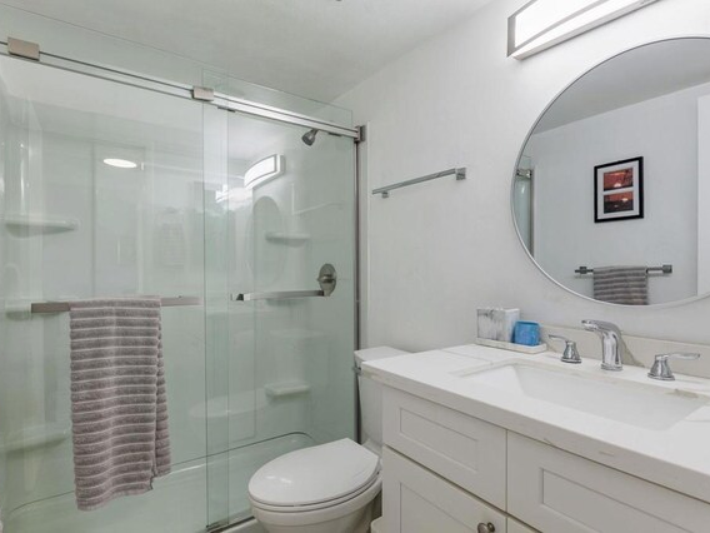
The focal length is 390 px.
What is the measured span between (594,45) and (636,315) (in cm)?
81

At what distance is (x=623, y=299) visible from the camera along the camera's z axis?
110cm

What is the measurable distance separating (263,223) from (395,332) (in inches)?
32.8

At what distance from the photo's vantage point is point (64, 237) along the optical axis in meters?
1.69

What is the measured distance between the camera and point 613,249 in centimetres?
114

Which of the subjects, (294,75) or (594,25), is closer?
(594,25)

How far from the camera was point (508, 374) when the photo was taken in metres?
1.14

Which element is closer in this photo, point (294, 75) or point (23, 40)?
point (23, 40)

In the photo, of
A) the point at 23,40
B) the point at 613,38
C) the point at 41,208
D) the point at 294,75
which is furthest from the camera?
the point at 294,75

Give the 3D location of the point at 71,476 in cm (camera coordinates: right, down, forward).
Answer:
(-123, 91, 173)

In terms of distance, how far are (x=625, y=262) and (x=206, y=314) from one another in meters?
1.66

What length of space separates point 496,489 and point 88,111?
79.4 inches

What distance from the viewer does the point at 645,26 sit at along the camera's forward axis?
1062 mm

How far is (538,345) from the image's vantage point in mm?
1236

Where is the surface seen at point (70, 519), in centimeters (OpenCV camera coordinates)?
(-118, 105, 165)

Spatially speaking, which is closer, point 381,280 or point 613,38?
point 613,38

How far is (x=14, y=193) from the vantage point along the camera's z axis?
155 cm

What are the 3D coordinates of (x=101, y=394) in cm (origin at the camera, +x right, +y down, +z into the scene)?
(-89, 45, 139)

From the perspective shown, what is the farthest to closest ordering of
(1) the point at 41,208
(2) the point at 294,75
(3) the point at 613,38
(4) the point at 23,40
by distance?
(2) the point at 294,75, (1) the point at 41,208, (4) the point at 23,40, (3) the point at 613,38

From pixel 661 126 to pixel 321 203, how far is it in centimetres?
144

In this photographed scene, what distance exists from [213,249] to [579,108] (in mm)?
1522

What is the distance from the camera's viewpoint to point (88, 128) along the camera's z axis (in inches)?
66.8

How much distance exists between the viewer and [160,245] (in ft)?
6.12
